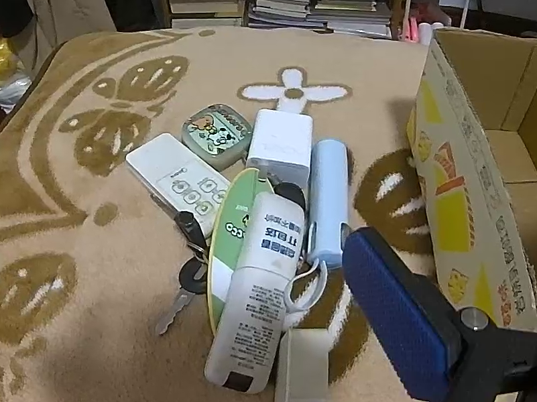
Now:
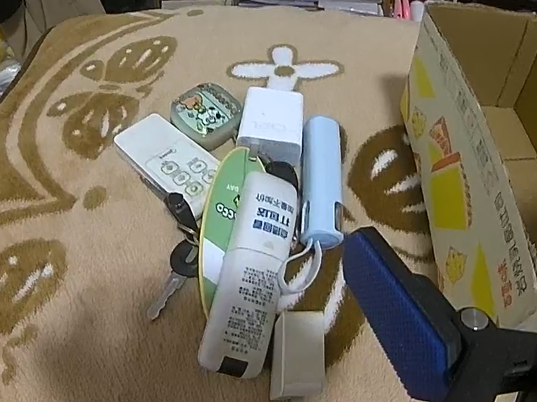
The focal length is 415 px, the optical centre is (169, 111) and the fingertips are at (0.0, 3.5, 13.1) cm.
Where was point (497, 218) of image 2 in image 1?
[498, 240]
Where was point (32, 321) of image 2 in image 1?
[41, 333]
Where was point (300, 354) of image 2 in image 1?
[304, 370]
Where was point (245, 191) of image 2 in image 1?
[253, 211]
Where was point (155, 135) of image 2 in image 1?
[167, 154]
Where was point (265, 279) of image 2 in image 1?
[272, 296]
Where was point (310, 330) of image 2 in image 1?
[315, 346]
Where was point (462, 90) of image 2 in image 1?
[467, 115]
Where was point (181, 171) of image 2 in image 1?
[191, 191]
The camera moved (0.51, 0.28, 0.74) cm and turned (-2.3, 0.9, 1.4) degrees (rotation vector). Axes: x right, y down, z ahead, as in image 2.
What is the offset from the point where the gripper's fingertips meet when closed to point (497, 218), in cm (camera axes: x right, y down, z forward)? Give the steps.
Match in image 1: (498, 240)
Lens distortion: too large to triangulate
Depth ~ 15.8 cm
Right of the camera ~ 16.8 cm
Down from the camera ~ 5.5 cm
Offset = (right, down, depth) - fingertips = (16.8, 5.5, 15.8) - (0.0, 3.5, 13.1) = (16.8, 2.0, 2.7) cm
Between the fingers? no
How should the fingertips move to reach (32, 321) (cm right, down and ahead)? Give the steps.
Match in image 1: (41, 333)
Lens distortion: too large to triangulate
Depth ~ 25.7 cm
Right of the camera ~ -9.8 cm
Down from the camera ~ 15.0 cm
Offset = (right, down, depth) - fingertips = (-9.8, 15.0, 25.7) - (0.0, 3.5, 13.1) = (-9.8, 11.5, 12.6) cm
Between the fingers? no
